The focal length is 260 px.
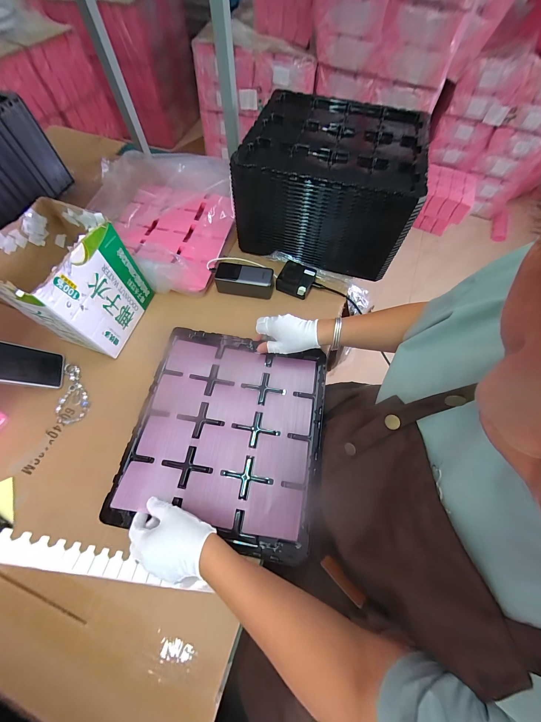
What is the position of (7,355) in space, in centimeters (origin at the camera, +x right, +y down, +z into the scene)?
(-54.6, -1.2, 53.7)

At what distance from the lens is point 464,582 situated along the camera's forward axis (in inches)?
7.75

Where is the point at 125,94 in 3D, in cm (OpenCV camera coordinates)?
(-38.1, -70.4, 68.2)

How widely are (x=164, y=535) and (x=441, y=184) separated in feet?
7.799

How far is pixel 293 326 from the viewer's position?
0.498 meters

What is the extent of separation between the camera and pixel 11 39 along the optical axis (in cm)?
128.8

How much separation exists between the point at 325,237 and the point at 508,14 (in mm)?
1943

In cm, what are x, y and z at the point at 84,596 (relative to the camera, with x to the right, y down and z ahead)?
(-27.4, 34.7, 38.1)

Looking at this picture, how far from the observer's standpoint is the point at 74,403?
19.77 inches

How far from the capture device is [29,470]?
1.487ft

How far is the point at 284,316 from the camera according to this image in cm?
52.2

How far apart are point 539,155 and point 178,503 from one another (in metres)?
2.711

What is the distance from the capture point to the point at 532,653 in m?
0.156

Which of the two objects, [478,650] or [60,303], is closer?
[478,650]

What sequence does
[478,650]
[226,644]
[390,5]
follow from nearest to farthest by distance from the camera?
1. [478,650]
2. [226,644]
3. [390,5]

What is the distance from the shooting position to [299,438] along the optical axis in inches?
18.66

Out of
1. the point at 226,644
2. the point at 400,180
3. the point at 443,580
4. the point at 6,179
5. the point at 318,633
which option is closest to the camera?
the point at 443,580

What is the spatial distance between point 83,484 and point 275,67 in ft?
7.150

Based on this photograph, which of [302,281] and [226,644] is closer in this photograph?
[226,644]

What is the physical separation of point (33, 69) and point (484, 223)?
2.848m

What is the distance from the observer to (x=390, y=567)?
263 millimetres

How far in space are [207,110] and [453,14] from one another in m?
1.317

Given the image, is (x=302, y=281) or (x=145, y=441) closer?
(x=145, y=441)
